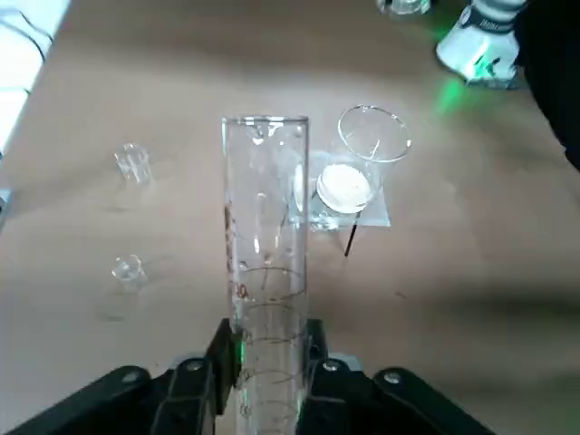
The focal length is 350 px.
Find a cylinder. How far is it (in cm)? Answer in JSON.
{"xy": [265, 147], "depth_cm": 11.3}
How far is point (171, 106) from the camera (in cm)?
71.7
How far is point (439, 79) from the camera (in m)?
0.91
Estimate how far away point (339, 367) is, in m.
0.11
